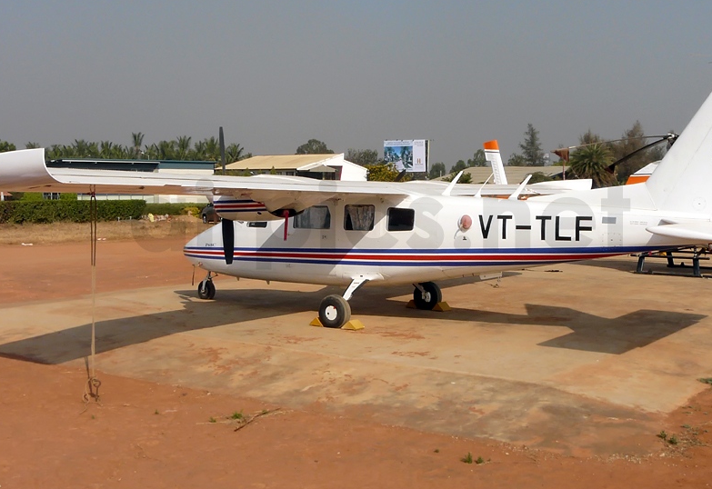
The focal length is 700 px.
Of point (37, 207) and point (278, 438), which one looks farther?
point (37, 207)

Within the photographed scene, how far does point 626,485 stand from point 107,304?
1339 centimetres

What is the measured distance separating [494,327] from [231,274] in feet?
20.4

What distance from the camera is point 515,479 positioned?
20.7ft

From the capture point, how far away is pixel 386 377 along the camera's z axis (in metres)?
9.79

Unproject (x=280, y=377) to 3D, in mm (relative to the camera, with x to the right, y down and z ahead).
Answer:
(-1053, 1865, 9912)

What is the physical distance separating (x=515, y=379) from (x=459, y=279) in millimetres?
11161

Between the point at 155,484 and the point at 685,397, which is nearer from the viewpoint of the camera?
the point at 155,484

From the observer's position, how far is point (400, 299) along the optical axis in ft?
55.7

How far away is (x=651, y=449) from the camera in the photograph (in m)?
6.92

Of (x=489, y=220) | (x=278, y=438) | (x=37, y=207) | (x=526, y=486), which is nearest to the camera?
(x=526, y=486)

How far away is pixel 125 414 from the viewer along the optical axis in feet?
27.8

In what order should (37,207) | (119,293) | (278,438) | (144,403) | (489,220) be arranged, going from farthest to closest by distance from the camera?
(37,207)
(119,293)
(489,220)
(144,403)
(278,438)

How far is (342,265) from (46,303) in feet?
25.2

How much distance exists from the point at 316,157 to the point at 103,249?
4654cm

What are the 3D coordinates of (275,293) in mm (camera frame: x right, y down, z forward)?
(-2100, 1279, 18595)

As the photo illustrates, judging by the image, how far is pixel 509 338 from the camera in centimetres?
1217

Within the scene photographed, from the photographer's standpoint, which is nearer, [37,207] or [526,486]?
[526,486]

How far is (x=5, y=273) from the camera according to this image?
2279cm

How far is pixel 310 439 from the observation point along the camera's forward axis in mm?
7506

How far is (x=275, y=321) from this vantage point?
47.1 feet

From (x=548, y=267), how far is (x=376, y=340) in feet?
45.6

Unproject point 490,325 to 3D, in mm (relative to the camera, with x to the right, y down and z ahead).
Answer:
(2591, 1565, 13451)
